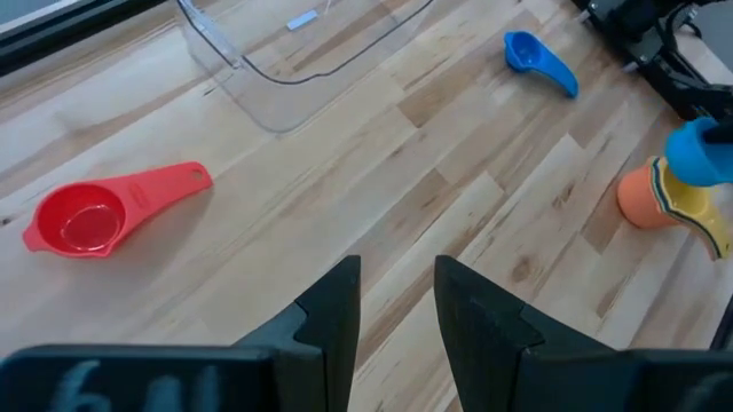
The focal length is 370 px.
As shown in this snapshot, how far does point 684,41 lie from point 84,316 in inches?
35.99

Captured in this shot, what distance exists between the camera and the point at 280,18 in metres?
0.419

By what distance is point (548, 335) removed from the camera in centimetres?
6.2

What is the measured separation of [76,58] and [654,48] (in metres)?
0.751

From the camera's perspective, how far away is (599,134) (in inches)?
20.23

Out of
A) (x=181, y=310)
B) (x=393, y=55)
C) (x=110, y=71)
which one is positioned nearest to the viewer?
(x=181, y=310)

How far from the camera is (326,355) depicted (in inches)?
2.28

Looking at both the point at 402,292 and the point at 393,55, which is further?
the point at 393,55

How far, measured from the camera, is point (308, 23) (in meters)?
0.428

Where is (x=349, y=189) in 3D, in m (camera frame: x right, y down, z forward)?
(-0.020, -0.021, 0.387)

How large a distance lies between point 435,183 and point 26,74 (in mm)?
403

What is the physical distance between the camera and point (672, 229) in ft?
1.652

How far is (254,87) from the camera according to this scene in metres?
0.388

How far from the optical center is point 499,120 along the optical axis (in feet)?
1.540

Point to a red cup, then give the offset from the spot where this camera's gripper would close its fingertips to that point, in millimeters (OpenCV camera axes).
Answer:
(102, 212), offset (-234, -16, 199)

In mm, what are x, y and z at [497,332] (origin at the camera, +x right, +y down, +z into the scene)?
(23, 22, 67)

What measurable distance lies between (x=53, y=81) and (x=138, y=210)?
0.157 meters

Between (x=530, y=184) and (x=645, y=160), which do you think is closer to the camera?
(x=530, y=184)
